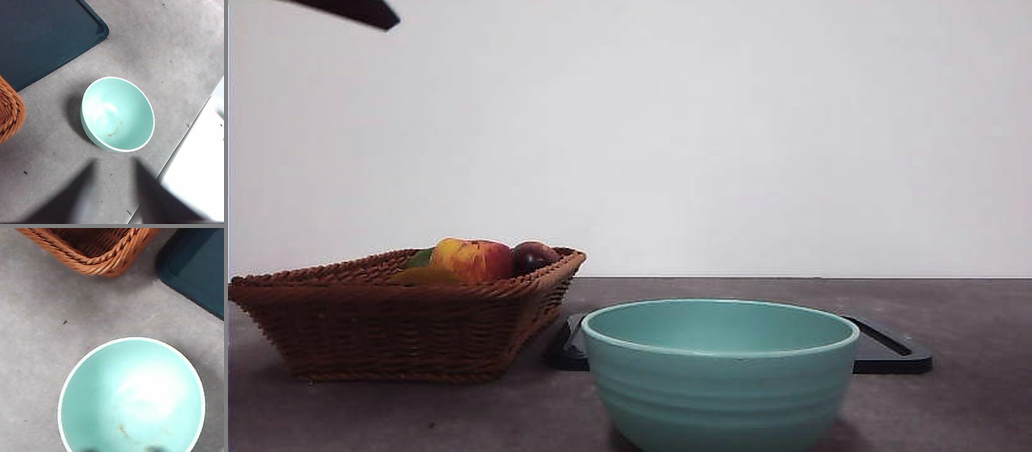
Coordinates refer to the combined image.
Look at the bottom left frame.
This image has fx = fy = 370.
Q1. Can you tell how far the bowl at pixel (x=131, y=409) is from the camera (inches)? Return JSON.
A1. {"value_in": 13.8}

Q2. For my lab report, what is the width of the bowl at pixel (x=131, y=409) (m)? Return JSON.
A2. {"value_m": 0.123}

